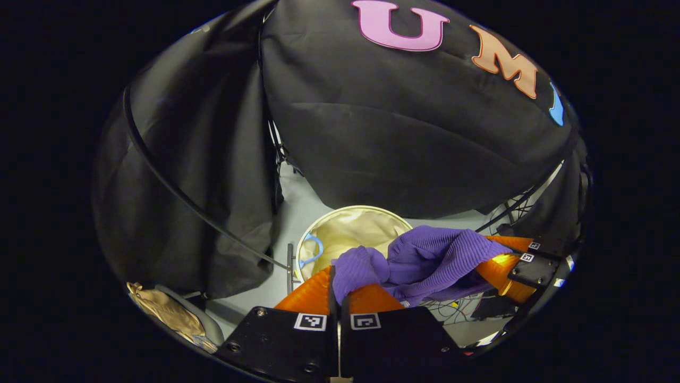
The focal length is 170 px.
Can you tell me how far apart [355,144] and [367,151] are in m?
0.051

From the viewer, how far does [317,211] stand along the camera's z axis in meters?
0.865

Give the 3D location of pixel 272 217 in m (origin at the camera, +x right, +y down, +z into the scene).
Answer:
(-0.323, 0.134, 0.772)

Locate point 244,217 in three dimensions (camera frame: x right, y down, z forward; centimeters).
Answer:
(-40.7, 11.8, 63.9)

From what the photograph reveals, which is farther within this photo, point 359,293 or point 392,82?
point 392,82

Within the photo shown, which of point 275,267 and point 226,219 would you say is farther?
point 275,267

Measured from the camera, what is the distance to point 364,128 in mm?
528

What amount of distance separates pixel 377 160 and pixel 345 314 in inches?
23.33

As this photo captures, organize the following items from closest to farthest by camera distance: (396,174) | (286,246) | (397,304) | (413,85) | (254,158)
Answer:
(397,304)
(413,85)
(254,158)
(396,174)
(286,246)

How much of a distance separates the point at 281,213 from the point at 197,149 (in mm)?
580

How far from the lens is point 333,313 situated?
0.246 ft

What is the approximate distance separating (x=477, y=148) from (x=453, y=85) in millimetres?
294

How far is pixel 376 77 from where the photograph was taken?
0.400 meters

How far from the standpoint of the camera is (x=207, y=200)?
45.0 cm

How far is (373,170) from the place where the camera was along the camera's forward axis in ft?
2.110

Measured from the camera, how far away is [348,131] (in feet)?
1.781

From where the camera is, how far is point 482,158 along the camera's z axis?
48.4 cm

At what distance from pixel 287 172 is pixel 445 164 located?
2.714ft

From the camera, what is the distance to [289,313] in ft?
0.222

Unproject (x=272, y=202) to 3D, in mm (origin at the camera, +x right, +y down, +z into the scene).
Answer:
(-313, 50, 754)

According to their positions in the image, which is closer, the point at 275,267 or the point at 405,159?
the point at 405,159

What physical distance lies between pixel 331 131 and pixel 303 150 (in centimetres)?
15.0

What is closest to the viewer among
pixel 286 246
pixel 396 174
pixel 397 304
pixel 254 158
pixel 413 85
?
pixel 397 304
